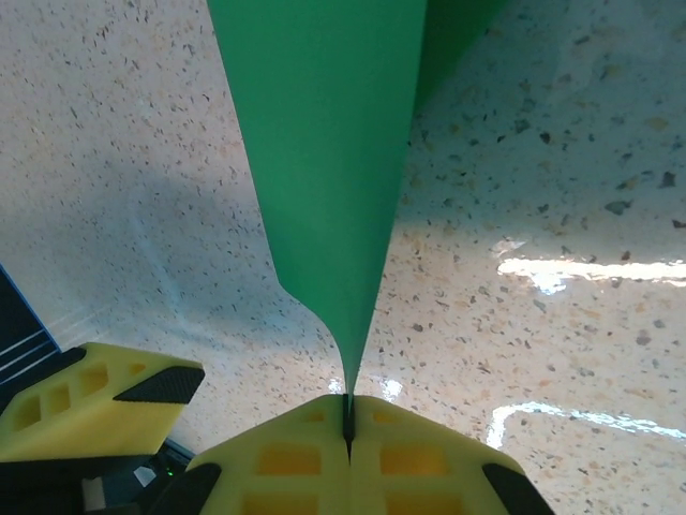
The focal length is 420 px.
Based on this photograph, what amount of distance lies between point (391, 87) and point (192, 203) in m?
0.123

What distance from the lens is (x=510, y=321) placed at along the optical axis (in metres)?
0.119

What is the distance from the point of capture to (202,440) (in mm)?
365

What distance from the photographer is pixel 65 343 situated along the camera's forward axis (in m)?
0.504

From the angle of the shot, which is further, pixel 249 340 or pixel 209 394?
pixel 209 394

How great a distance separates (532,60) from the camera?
0.084 meters

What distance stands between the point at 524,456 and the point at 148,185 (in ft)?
0.638

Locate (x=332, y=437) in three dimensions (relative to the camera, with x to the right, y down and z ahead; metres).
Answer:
(-0.002, 0.029, 0.070)

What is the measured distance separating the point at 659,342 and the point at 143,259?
243 millimetres

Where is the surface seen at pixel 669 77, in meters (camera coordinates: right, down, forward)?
(0.058, -0.033, 0.074)

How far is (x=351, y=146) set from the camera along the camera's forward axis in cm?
10.6

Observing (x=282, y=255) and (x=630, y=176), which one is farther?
(x=282, y=255)

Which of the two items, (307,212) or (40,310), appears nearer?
(307,212)

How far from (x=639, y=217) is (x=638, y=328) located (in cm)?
2.9

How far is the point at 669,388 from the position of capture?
0.102 meters

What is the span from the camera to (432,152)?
107mm

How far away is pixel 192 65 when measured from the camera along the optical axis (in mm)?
142

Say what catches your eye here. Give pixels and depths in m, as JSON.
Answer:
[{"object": "table", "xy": [535, 268], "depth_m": 0.106}]
